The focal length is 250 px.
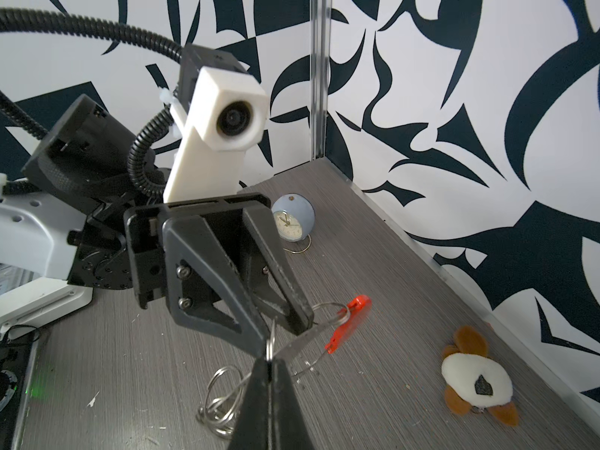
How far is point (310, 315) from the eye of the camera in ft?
0.423

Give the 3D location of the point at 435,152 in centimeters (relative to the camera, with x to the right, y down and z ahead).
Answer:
(22.7, -11.4, 45.3)

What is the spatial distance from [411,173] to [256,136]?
44.8cm

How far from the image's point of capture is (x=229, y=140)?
13.4 centimetres

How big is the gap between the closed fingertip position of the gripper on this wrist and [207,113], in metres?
0.110

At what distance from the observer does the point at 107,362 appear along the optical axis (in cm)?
39.6

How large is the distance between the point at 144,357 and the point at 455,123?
0.610m

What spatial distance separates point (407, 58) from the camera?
1.427 feet

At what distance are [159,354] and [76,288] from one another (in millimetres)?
213

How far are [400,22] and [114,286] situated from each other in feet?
1.735

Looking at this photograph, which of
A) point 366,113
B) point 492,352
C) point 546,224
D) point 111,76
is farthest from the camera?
point 366,113

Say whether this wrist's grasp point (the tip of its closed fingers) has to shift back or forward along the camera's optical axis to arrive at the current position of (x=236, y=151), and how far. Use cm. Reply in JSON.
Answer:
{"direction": "forward", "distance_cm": 4.7}

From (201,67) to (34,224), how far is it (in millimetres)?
191

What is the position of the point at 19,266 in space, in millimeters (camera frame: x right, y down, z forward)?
(-242, 33, 193)

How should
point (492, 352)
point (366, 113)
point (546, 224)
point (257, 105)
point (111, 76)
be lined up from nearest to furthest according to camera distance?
1. point (257, 105)
2. point (546, 224)
3. point (492, 352)
4. point (111, 76)
5. point (366, 113)

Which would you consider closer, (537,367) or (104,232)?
(104,232)

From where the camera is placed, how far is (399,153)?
0.522m

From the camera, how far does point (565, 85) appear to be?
29.5 centimetres

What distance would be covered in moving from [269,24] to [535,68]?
0.451 m

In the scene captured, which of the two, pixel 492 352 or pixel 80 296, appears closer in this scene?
pixel 492 352

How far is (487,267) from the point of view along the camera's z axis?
0.443m

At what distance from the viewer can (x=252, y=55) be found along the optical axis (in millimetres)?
543

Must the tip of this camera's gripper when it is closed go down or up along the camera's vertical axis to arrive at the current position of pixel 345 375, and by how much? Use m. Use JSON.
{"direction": "down", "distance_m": 0.160}

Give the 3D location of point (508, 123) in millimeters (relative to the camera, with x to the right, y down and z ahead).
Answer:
(262, -121, 350)

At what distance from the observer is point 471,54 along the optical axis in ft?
1.170

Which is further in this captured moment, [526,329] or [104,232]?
[526,329]

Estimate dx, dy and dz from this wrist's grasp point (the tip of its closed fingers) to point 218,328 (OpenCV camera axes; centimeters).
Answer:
(-3.4, 0.1, 4.0)
